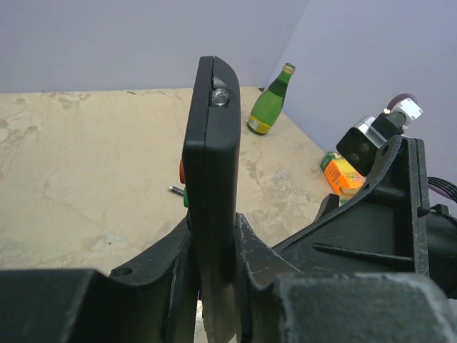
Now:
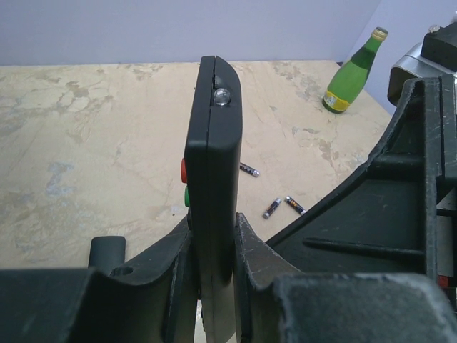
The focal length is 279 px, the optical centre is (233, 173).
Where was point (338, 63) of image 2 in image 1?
[260, 89]
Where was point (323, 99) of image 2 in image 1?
[247, 123]
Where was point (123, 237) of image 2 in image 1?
hidden
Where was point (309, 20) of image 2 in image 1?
[231, 52]
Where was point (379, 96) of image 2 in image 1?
[295, 118]
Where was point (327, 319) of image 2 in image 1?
on the gripper
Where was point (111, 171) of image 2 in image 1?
[39, 205]
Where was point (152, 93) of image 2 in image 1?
[80, 122]
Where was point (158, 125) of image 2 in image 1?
[89, 155]
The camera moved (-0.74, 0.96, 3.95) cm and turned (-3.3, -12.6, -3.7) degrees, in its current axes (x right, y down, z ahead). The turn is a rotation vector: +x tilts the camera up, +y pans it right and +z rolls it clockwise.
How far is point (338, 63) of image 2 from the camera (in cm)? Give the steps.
Match in image 1: (260, 89)
Lens distortion: small
With the camera's turn undone = (260, 89) rotated by (3.3, 12.6, 3.7) degrees = (332, 71)
Disparity in y = 71 - 63 = 8 px, too small to triangulate
Depth by eye: about 85.7 cm
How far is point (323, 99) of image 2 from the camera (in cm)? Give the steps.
Match in image 1: (247, 123)
Lens distortion: small
With the camera's turn undone = (247, 123) rotated by (3.3, 12.6, 3.7) degrees = (315, 107)
Disparity in x = 315 - 323 = -8 px, too small to triangulate
Depth by eye: about 66.0 cm
